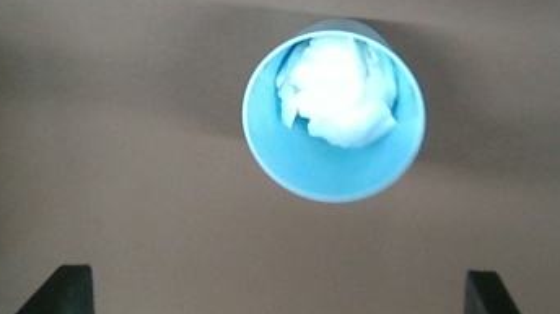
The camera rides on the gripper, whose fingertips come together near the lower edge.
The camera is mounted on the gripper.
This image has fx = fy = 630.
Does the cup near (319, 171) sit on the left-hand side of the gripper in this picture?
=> no
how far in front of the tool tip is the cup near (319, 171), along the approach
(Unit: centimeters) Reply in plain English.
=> The remaining forward travel before the fingers are even with the cup near (319, 171) is 13.1 cm.
